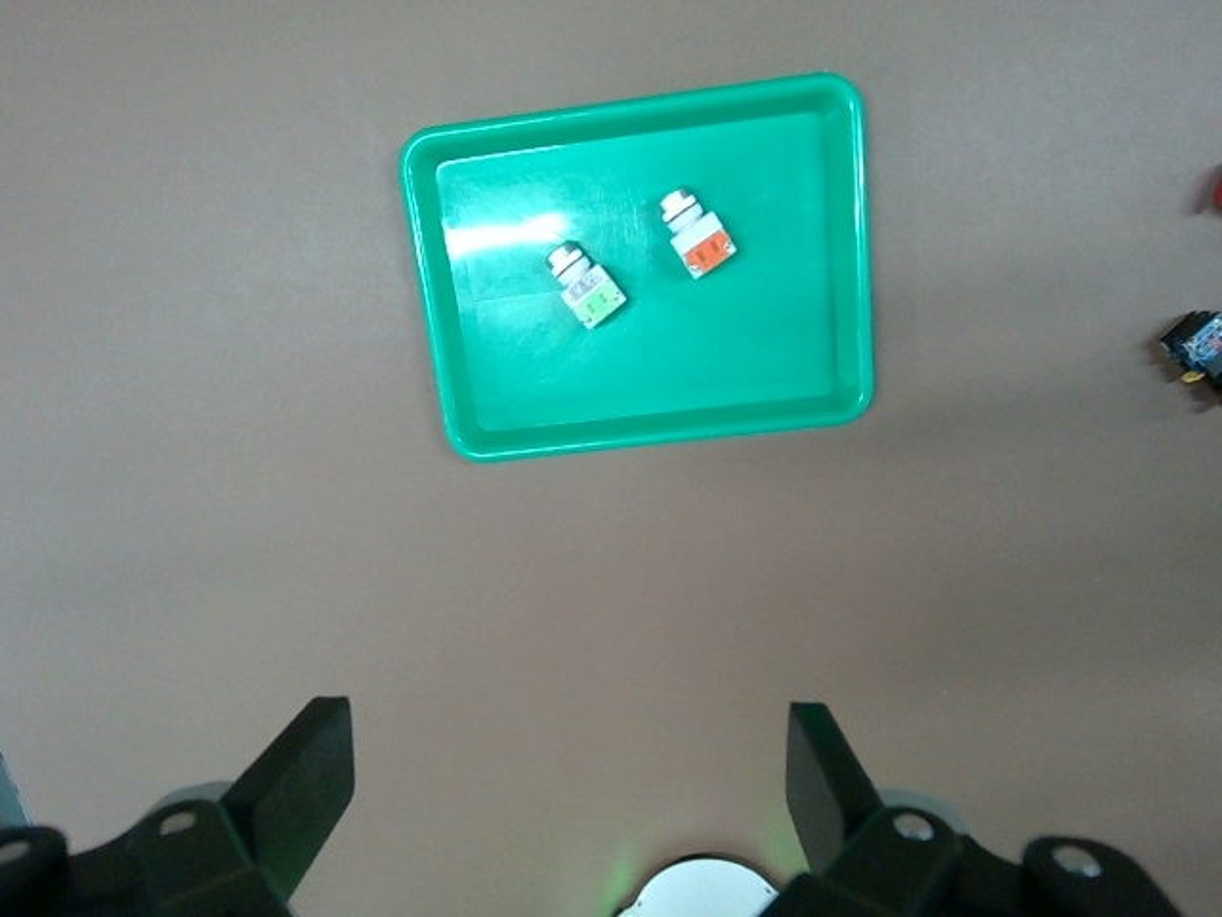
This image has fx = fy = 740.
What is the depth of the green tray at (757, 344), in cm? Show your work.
Physical size ≈ 33.7 cm
Edges: (423, 305), (868, 243)
Size in pixels = √((868 − 423)² + (305 − 243)²) = 449 px
Depth = focal length × physical size ÷ size in pixels = 740 × 33.7 ÷ 449 = 55.5 cm
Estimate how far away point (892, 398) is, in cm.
59.5
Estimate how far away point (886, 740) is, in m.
0.675
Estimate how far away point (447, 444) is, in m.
0.618
